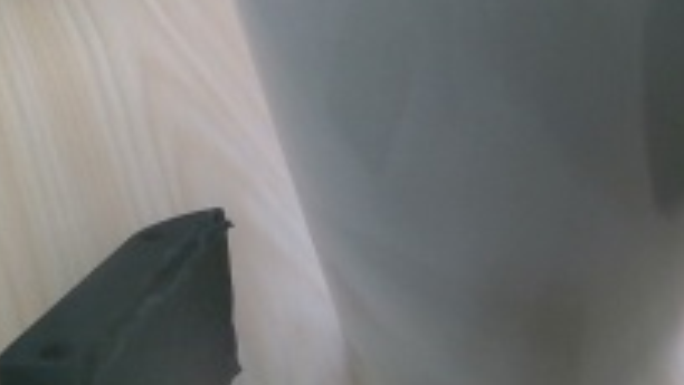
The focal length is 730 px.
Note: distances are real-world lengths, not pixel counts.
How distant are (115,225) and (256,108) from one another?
56mm

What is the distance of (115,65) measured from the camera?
0.260 meters

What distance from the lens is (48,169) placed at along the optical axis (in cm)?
22.9

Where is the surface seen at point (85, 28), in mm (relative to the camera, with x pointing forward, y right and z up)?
(277, -91, 59)

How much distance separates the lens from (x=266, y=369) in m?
0.173

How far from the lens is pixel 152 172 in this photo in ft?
0.730

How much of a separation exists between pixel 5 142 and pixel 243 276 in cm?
9.9

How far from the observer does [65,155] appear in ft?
0.762

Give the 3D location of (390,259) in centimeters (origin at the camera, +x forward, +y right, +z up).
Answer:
(11.8, 0.8, -1.1)

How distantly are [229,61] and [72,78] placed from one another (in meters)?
0.053

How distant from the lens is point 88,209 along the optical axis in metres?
0.216

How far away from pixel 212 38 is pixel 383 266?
0.164 meters

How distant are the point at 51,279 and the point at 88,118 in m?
0.063

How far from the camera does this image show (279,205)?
206 millimetres

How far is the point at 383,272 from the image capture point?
12.2cm

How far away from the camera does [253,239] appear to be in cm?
20.0

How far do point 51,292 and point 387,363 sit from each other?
0.098 metres

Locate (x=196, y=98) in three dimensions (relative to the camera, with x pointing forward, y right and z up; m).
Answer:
(0.242, -0.046, 0.030)
